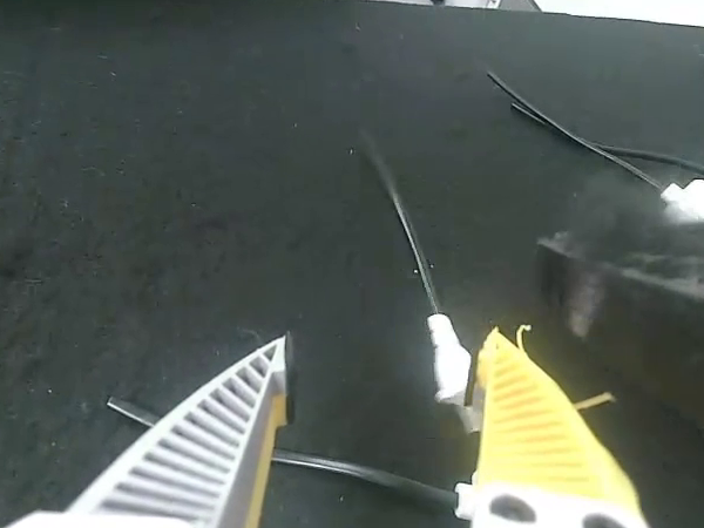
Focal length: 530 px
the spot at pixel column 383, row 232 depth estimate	28 cm
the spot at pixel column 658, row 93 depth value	41 cm
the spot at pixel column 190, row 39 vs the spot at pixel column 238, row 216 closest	the spot at pixel column 238, row 216
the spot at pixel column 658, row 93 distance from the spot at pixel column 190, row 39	34 cm
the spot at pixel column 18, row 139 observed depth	27 cm
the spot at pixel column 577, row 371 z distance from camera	25 cm
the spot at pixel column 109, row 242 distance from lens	24 cm
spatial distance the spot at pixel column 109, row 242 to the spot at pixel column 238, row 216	6 cm
